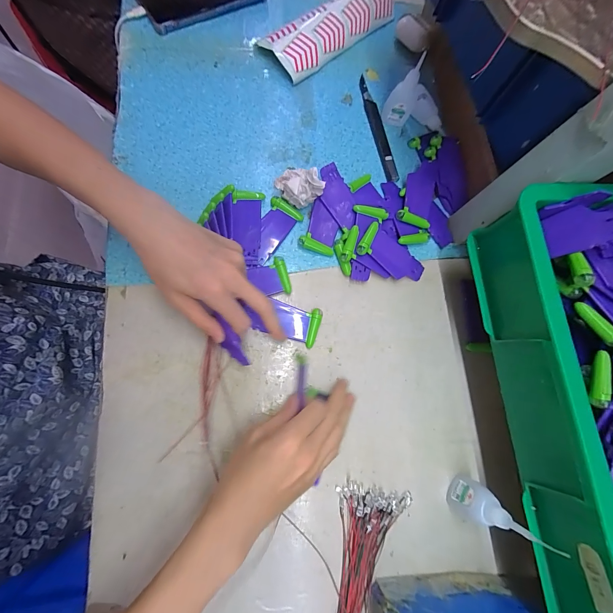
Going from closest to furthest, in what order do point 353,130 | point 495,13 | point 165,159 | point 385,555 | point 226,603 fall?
1. point 495,13
2. point 226,603
3. point 385,555
4. point 165,159
5. point 353,130

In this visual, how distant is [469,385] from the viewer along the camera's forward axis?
341 mm

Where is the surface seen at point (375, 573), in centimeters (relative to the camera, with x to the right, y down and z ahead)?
(6.7, 26.1, 28.8)

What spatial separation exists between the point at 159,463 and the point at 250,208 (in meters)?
0.283

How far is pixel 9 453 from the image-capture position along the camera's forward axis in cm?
32.4

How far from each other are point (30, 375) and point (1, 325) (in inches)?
2.40

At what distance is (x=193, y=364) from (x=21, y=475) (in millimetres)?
240

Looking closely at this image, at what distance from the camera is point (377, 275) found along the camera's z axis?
0.352 meters

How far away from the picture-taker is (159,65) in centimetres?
37.4

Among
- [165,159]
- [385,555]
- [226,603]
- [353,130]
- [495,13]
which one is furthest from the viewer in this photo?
[353,130]

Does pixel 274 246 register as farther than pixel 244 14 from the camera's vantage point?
No

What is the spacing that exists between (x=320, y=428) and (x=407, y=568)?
180 mm

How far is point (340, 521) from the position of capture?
0.965 ft

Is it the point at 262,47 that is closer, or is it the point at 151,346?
the point at 151,346

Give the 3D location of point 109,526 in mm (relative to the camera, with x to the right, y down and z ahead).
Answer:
(-179, 201, 268)

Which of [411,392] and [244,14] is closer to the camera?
[411,392]

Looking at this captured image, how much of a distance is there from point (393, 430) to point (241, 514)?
177mm

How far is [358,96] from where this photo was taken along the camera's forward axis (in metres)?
0.403

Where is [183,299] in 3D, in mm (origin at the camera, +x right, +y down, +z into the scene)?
(-111, -6, 265)

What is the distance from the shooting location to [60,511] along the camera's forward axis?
354 mm

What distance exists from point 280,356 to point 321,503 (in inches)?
5.99

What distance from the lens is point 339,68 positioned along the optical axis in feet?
1.334

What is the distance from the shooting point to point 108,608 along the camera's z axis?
258 millimetres
